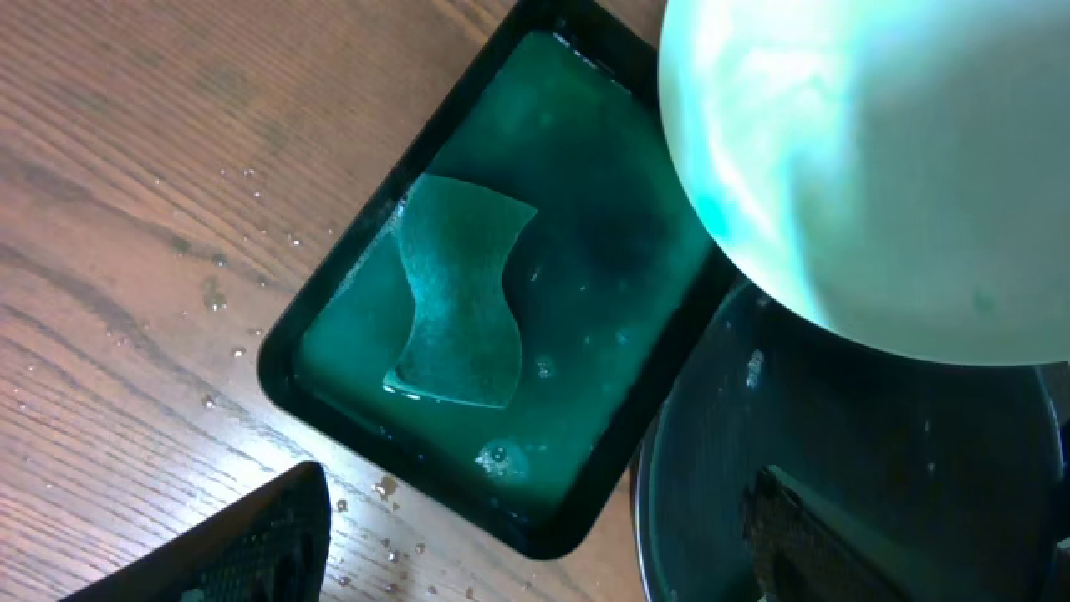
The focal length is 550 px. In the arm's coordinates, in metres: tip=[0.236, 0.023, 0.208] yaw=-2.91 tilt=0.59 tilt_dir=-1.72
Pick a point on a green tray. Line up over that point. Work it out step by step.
Green tray: pixel (540, 136)
Spot straight below the gripper: (441, 394)
Error right in the picture ≈ 0.056 m
Error up in the picture ≈ 0.154 m
Picture right, in the arm's axes = (cos(yaw), sin(yaw)) = (cos(-2.91), sin(-2.91)) = (-0.973, -0.230)
Picture up, in the arm's axes = (-sin(yaw), cos(yaw)) = (0.230, -0.973)
Move = error right × picture right + error up × picture up = 0.056 × (-0.973, -0.230) + 0.154 × (0.230, -0.973) = (-0.019, -0.163) m
Goal = tip + move = (0.236, 0.023) + (-0.019, -0.163) = (0.217, -0.140) m
Distance to move = √((-0.019)² + (-0.163)²) = 0.164 m
Already lined up (within 0.02 m)? 0.164 ≥ 0.02, so no
